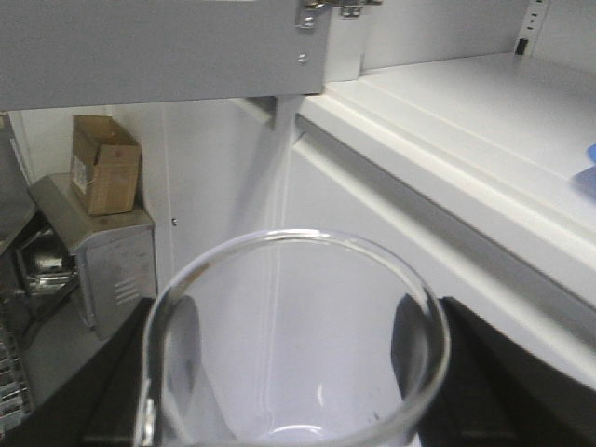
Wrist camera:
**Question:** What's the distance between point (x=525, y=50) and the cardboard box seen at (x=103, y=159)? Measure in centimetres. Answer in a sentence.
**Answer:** Taking depth into account, point (x=525, y=50) and the cardboard box seen at (x=103, y=159) are 98.6cm apart.

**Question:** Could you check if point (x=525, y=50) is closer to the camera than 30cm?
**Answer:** No

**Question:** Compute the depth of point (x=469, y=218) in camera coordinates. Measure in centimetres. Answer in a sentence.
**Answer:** From the lens, point (x=469, y=218) is about 37.6cm away.

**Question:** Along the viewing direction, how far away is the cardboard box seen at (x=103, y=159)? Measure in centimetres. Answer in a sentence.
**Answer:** The cardboard box seen at (x=103, y=159) appears at a camera distance of 119.5cm.

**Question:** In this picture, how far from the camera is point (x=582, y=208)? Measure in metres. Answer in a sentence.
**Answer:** Point (x=582, y=208) sits 0.348m from the camera.

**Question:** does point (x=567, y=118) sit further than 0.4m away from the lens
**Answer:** Yes

